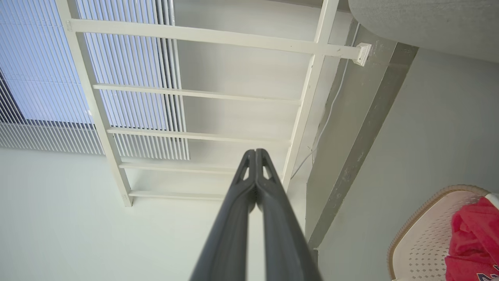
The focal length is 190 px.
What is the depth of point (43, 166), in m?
1.14
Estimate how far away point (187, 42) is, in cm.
87.2
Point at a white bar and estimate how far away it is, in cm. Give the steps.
Pixel: (200, 94)
Endpoints: (93, 85), (301, 102)
Apparent size = √((301 - 93)² + (102 - 85)²) = 209 px
Real size ≈ 82.7 cm
Depth = focal length × real size / apparent size = 190 × 82.7 / 209 = 75.2 cm
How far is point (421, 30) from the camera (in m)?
0.22
